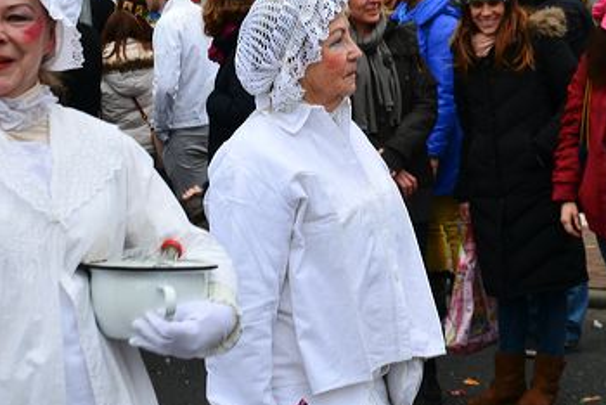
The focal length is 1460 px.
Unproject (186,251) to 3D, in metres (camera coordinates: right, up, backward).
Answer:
(-0.25, -0.10, -3.07)

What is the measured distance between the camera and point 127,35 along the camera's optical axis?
885 cm

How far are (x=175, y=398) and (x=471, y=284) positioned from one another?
158cm

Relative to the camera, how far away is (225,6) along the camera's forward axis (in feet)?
23.6

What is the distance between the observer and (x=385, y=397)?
3956mm

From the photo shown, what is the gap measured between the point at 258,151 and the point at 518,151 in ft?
8.97

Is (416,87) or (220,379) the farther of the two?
(416,87)

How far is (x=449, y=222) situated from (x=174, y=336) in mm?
4419

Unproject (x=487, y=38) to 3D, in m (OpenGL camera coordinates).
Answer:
(0.82, 0.72, -6.44)

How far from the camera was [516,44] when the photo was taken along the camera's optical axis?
639cm

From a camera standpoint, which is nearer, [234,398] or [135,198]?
[135,198]

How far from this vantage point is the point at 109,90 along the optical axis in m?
8.81

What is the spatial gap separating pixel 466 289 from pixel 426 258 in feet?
1.59

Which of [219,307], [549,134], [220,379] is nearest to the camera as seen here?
[219,307]

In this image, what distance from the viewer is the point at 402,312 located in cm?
390

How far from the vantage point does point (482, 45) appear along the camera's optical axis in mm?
6435

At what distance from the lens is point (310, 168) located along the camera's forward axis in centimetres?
385

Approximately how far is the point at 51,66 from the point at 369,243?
1.15 m

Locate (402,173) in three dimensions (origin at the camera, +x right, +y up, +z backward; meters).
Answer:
(0.45, 0.13, -6.64)

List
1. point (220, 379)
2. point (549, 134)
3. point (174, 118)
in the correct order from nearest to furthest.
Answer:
point (220, 379)
point (549, 134)
point (174, 118)

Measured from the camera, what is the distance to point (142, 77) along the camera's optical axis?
8844 mm

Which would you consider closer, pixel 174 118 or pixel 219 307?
pixel 219 307

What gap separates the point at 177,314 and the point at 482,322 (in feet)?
13.6
